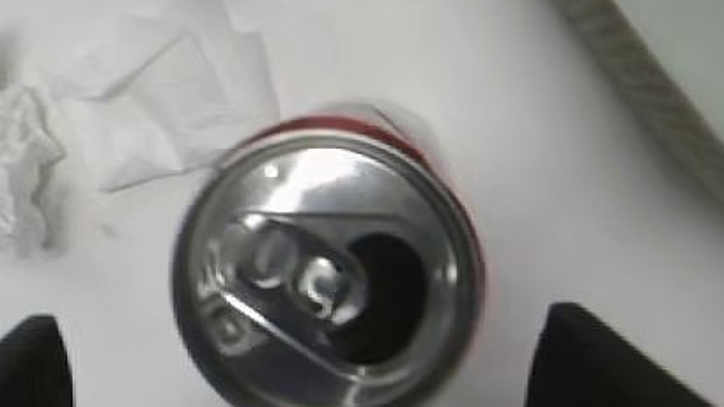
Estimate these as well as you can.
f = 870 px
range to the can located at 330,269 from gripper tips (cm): 2.9
